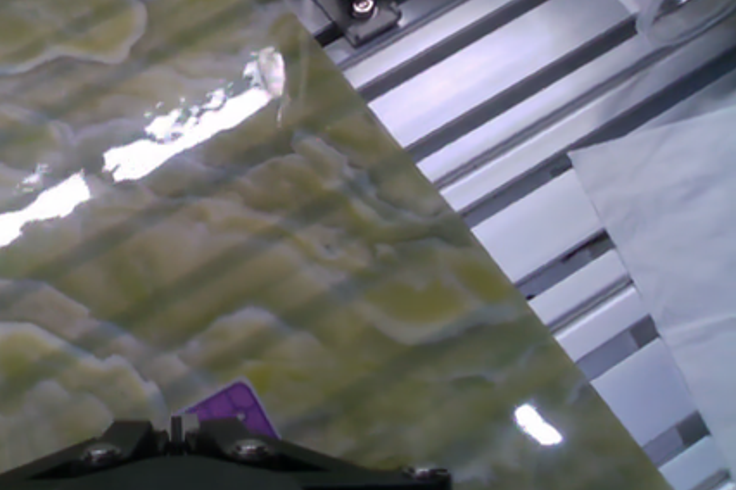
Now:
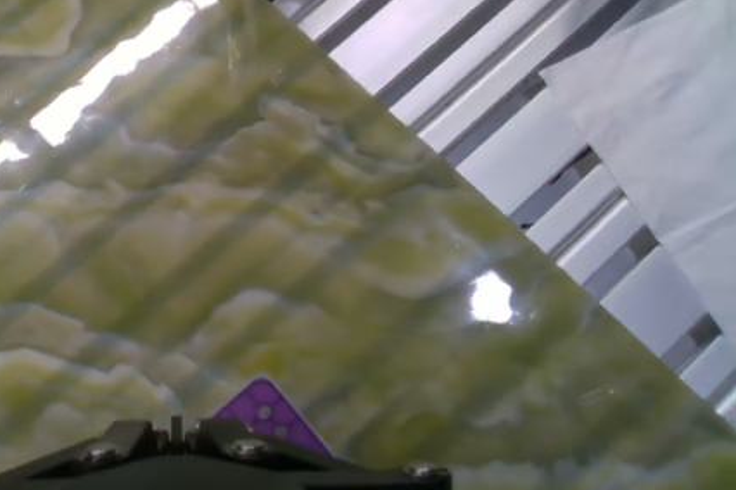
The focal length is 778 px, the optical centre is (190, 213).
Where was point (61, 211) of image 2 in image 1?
[90, 203]
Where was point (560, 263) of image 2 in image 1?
[557, 337]
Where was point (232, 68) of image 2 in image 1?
[275, 101]
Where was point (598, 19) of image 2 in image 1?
[634, 114]
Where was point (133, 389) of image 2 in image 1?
[123, 380]
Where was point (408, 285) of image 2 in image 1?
[404, 331]
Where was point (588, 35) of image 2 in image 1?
[620, 127]
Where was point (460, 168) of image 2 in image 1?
[475, 229]
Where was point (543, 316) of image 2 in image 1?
[531, 384]
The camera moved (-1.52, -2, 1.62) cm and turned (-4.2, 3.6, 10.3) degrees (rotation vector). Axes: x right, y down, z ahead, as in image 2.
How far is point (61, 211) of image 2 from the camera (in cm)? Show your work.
Same point in image 1: (90, 203)
Lens distortion: small
Corrected for the turn = (90, 203) rotated by (4.2, -3.6, -10.3) degrees = (34, 168)
Shift in y = 168 - 211 = -43 px
Pixels from centre = 168 - 213 = -45 px
Depth = (focal length * move down - pixels from centre * move ahead) / shift = (778 * (-2) - (-45) * 1.62) / (-43) = (-1556 - (-72.9)) / (-43) = -1483.1 / (-43) = 34.5 cm
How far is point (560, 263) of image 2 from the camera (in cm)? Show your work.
Same point in image 1: (557, 337)
Lens distortion: small
Corrected for the turn = (557, 337) rotated by (4.2, -3.6, -10.3) degrees = (508, 216)
Shift in x = 508 - 560 = -52 px
Pixels from centre = 508 - 190 = 318 px
Depth = (focal length * move right - pixels from centre * move ahead) / shift = (778 * (-1.52) - 318 * 1.62) / (-52) = (-1182.56 - 515.16) / (-52) = -1697.72 / (-52) = 32.6 cm
